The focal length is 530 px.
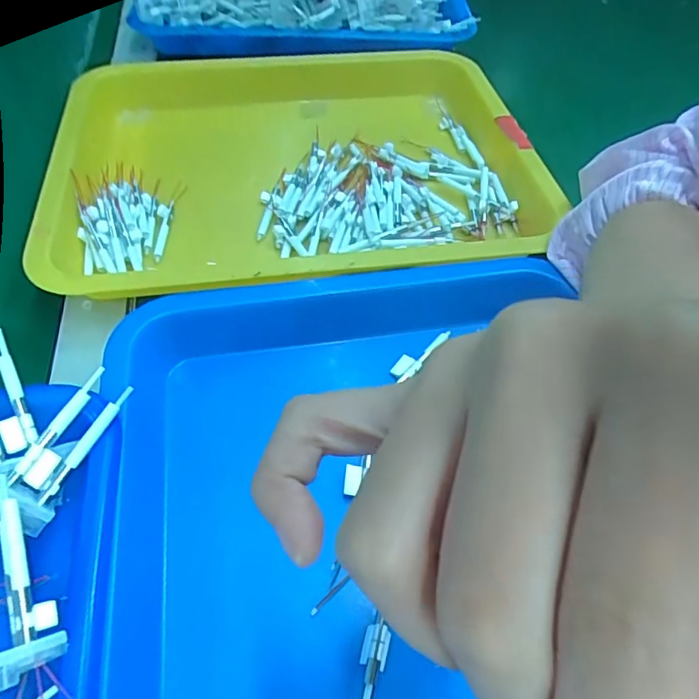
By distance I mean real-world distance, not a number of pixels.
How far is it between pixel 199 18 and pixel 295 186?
0.252 meters

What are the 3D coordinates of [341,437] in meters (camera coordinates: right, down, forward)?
(-0.002, 0.020, 0.118)

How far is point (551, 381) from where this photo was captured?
0.268 feet

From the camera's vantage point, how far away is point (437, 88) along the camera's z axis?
1.563 ft

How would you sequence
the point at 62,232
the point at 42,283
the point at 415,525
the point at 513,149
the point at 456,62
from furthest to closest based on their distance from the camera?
1. the point at 456,62
2. the point at 513,149
3. the point at 62,232
4. the point at 42,283
5. the point at 415,525

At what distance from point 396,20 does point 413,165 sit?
19.9cm

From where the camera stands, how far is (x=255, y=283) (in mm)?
292

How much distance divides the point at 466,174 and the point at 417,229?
8.1 cm

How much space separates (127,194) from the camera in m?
0.361

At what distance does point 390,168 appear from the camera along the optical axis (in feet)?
1.310

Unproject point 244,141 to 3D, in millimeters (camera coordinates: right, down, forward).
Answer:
(-88, -176, 451)

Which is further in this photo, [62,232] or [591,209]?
[62,232]

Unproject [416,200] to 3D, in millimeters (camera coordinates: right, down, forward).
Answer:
(47, -105, 378)

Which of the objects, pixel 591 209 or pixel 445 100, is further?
pixel 445 100

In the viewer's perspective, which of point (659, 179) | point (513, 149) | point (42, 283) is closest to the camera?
point (659, 179)

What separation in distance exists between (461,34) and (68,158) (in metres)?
0.369

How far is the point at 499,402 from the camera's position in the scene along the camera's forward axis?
0.084m

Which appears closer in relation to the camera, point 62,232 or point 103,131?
point 62,232

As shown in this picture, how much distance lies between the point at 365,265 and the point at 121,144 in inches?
10.40

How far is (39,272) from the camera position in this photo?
0.291m

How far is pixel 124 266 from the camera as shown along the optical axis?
0.331 m

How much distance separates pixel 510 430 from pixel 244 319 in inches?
8.91

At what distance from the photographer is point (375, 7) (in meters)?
0.506
